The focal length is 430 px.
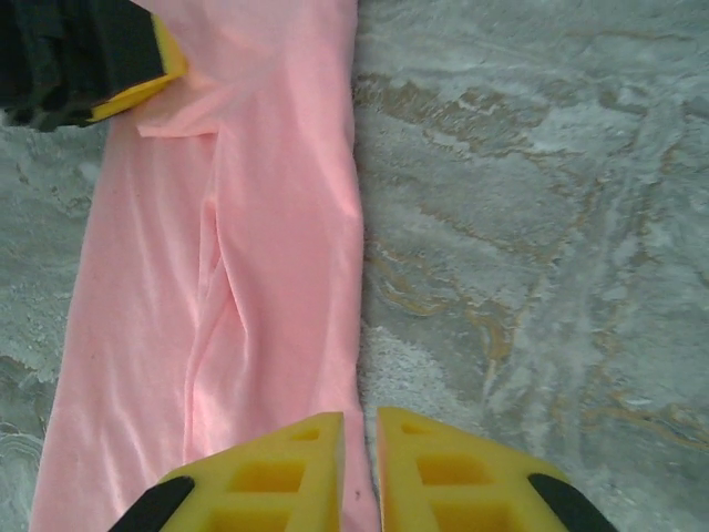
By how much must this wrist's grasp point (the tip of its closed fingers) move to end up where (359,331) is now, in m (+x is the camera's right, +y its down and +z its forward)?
(0.001, -0.001, 0.136)

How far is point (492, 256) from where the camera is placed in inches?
8.85

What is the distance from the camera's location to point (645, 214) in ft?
0.699

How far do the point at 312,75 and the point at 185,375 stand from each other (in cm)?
20.2

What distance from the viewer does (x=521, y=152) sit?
0.238 metres

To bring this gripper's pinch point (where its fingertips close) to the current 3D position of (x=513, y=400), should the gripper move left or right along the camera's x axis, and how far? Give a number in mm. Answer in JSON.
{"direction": "right", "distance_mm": 73}

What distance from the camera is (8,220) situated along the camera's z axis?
31.5 cm

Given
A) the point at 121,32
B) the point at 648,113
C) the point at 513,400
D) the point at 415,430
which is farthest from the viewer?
the point at 121,32

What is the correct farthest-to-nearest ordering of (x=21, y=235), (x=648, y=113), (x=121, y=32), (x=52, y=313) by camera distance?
(x=21, y=235) > (x=52, y=313) > (x=121, y=32) > (x=648, y=113)

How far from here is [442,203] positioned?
0.240m

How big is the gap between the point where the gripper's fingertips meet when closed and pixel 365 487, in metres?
0.128

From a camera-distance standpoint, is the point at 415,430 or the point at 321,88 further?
the point at 321,88

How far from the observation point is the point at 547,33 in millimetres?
257

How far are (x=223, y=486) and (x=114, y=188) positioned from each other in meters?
0.293

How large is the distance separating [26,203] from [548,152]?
359 mm

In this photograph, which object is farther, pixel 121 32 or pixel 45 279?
pixel 45 279

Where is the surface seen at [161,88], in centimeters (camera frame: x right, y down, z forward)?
(-13.5, -12.3, 29.7)

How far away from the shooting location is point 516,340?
0.687 ft

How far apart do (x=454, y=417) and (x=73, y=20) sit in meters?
0.295

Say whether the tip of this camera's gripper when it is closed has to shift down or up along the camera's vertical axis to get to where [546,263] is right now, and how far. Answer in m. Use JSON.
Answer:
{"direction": "up", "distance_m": 0.037}

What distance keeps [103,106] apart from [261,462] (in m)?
0.282

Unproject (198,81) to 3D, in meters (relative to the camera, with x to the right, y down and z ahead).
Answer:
(-0.111, -0.130, 0.303)

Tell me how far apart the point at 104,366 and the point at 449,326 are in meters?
0.204

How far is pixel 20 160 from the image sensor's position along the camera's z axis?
33.2cm

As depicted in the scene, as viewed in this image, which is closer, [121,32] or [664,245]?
[664,245]

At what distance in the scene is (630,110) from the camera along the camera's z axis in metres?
0.231

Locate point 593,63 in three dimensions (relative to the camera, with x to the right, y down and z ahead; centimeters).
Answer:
(13.5, -11.6, 24.4)
